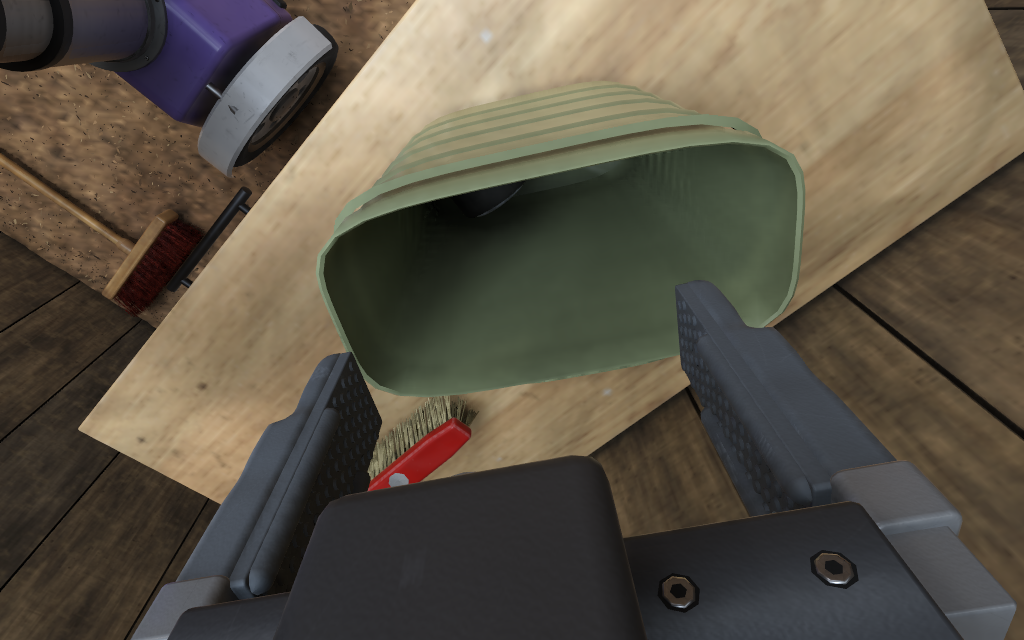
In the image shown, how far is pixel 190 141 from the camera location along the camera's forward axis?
1275mm

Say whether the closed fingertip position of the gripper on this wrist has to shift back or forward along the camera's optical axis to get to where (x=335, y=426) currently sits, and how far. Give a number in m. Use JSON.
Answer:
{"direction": "back", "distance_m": 0.029}

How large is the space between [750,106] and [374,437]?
424mm

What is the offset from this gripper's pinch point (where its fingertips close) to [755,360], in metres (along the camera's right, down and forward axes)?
(0.049, -0.003, -0.048)

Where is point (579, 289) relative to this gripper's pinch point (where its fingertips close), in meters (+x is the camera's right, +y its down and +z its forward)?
(0.038, -0.029, 0.151)

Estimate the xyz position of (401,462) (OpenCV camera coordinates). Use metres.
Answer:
(-0.116, 0.149, 0.549)

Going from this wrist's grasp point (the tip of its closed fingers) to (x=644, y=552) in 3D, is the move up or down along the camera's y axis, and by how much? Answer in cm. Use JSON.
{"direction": "down", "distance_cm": 1.9}

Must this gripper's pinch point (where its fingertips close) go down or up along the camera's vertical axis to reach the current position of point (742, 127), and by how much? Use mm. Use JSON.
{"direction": "up", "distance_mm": 93}

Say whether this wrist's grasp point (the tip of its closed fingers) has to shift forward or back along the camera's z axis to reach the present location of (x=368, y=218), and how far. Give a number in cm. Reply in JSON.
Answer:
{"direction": "forward", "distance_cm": 4.6}

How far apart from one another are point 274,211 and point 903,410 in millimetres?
545

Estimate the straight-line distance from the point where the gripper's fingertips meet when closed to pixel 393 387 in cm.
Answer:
11.0

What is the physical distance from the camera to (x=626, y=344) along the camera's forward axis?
0.255 m

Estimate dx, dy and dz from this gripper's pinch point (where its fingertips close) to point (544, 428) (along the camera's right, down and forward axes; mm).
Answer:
(36, 115, 449)

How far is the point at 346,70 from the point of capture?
120.5cm

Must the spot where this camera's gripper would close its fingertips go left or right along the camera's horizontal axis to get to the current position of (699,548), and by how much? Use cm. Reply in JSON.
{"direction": "right", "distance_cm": 2.2}

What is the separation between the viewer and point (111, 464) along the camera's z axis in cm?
121.3

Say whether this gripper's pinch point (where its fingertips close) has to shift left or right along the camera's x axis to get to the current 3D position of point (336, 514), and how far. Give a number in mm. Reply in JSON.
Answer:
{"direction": "left", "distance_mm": 20}

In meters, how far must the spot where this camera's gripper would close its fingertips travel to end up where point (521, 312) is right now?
0.143

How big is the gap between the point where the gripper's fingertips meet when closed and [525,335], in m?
0.120

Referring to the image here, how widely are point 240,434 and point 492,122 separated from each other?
477 mm
